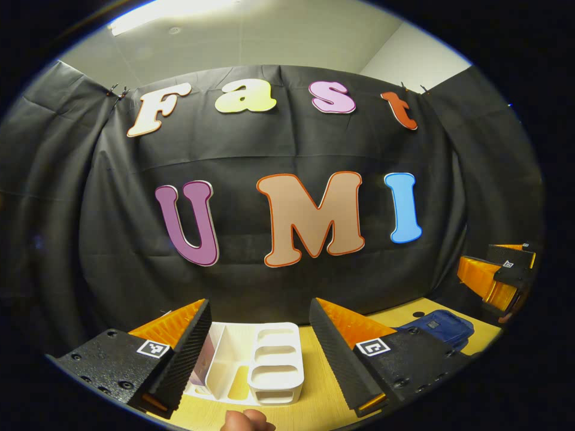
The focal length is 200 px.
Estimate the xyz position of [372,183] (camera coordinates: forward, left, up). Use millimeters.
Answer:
(621, -303, 127)

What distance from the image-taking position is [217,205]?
0.555m

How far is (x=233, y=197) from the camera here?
0.562m

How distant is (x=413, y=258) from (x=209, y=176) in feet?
2.782

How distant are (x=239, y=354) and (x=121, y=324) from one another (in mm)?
488

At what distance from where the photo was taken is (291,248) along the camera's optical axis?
0.574m

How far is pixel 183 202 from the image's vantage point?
542 millimetres

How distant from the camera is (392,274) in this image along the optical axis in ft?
2.097

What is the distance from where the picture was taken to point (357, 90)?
2.099 ft

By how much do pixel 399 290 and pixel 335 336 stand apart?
2.512ft

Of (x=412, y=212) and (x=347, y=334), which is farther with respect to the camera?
(x=412, y=212)

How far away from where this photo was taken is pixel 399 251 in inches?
25.23

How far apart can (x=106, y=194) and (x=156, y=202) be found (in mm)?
234

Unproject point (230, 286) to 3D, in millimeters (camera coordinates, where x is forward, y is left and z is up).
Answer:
(556, 177, -260)

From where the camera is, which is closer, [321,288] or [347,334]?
[347,334]

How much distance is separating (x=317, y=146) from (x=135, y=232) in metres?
0.721

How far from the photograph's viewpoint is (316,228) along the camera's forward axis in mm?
584

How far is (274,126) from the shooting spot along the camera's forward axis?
588 mm

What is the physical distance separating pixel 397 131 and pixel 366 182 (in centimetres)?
34.2

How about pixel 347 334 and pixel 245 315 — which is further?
pixel 245 315

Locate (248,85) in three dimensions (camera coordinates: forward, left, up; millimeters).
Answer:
(585, 127, 590)
